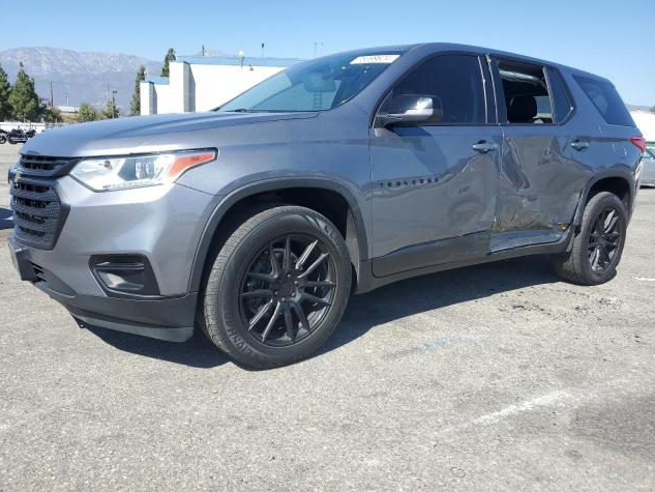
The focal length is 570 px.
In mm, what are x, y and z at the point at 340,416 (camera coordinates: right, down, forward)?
(61, 781, 2587)

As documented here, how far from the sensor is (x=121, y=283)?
8.78 ft

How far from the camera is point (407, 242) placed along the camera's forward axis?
3.49 m

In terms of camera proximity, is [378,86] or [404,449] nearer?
[404,449]

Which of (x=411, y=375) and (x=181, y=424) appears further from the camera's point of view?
(x=411, y=375)

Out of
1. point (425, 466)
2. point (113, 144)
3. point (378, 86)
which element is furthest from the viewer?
point (378, 86)

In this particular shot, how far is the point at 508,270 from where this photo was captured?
565cm

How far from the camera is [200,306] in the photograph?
284cm

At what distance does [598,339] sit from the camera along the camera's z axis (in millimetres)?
3753

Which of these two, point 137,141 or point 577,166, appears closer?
point 137,141

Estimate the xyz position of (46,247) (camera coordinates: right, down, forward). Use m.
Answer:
(-1.37, 0.01, 2.76)

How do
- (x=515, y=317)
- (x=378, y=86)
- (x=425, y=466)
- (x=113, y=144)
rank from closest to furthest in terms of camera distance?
(x=425, y=466)
(x=113, y=144)
(x=378, y=86)
(x=515, y=317)

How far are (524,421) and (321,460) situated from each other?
100 cm

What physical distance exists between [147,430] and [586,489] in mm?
1766

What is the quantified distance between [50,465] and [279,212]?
152 centimetres

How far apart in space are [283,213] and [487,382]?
4.61 ft

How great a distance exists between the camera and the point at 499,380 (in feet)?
9.94

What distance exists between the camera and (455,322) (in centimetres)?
397

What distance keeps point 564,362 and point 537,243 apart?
137cm

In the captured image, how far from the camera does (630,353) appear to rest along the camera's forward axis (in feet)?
11.5

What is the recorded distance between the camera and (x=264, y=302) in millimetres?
3038

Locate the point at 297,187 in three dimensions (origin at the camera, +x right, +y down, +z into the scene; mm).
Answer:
(-164, -317, 3094)

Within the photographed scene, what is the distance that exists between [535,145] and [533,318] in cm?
128
